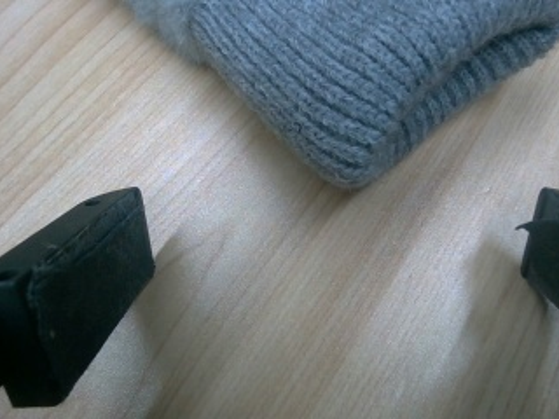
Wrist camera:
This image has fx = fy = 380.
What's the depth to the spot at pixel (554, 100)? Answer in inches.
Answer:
About 4.3 inches
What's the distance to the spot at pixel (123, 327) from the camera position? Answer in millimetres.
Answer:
About 93 millimetres
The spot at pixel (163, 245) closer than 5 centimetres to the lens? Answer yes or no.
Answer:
No
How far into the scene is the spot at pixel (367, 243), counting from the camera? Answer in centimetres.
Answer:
About 9.5 centimetres
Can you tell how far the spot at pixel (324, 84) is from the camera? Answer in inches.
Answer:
About 3.0 inches
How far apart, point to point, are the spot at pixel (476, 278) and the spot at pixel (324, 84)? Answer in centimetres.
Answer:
About 6.0 centimetres
